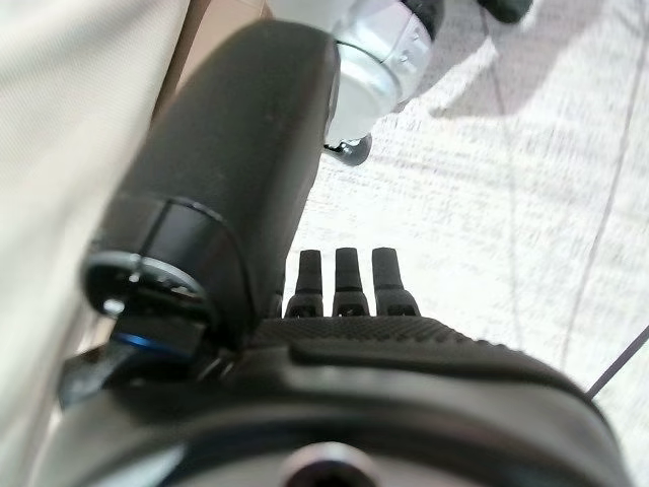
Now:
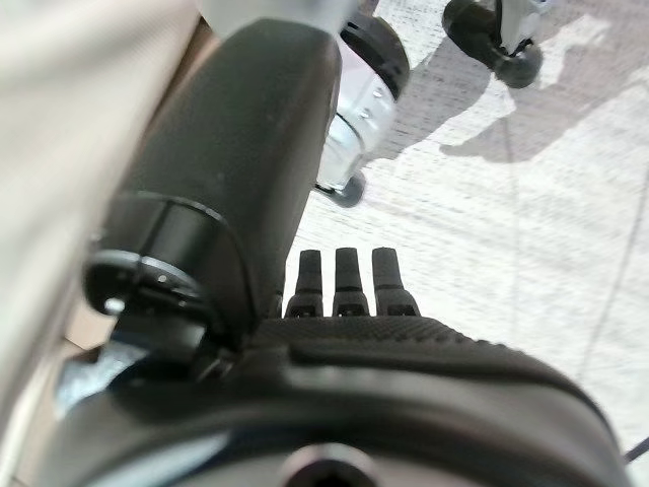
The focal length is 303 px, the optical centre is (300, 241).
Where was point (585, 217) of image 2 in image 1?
[587, 148]
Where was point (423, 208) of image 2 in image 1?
[429, 157]
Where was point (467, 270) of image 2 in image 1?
[476, 212]
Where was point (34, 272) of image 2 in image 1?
[71, 258]
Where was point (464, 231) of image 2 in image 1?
[471, 175]
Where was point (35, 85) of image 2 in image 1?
[45, 69]
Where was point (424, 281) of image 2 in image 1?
[434, 229]
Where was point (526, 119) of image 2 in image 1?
[525, 52]
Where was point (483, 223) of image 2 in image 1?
[488, 165]
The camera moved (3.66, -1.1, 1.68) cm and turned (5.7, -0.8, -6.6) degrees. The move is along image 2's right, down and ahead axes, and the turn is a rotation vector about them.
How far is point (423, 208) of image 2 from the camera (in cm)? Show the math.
Match in image 1: (429, 157)
Lens distortion: small
With the camera's turn undone = (429, 157) rotated by (-5.7, 0.8, 6.6) degrees = (438, 203)
Disparity in x = 438 - 423 = 15 px
Pixels from centre = 438 - 300 = 138 px
Depth = (focal length * move right - pixels from centre * move ahead) / disparity = (303 * 3.66 - 138 * 1.68) / 15 = (1108.98 - 231.84) / 15 = 877.14 / 15 = 58.5 cm
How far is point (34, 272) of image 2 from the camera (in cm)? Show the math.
Match in image 1: (71, 258)
Lens distortion: small
With the camera's turn undone = (71, 258) rotated by (-5.7, 0.8, 6.6) degrees = (74, 262)
Disparity in x = 74 - 34 = 40 px
Pixels from centre = 74 - 300 = -226 px
Depth = (focal length * move right - pixels from centre * move ahead) / disparity = (303 * 3.66 - (-226) * 1.68) / 40 = (1108.98 - (-379.68)) / 40 = 1488.66 / 40 = 37.2 cm
